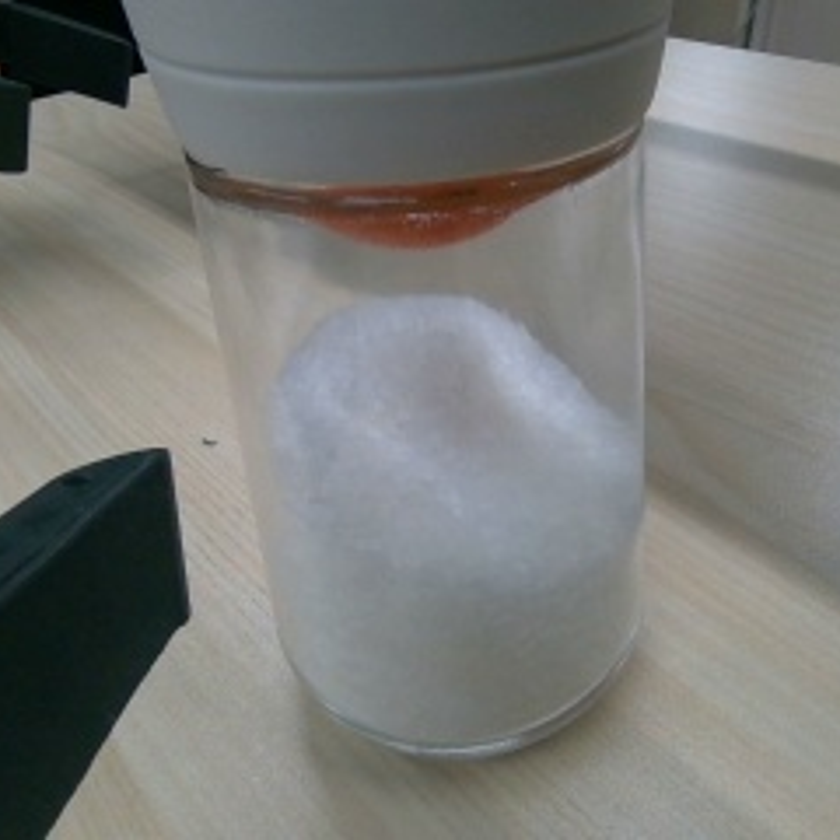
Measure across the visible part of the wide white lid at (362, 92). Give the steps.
Actual size ≈ 4.6 cm
Edge pixels: (159, 92), (652, 92)
Size in the image = 652 - 159 = 493 px
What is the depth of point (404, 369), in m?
0.082
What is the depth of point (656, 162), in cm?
31.9
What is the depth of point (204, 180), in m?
0.074
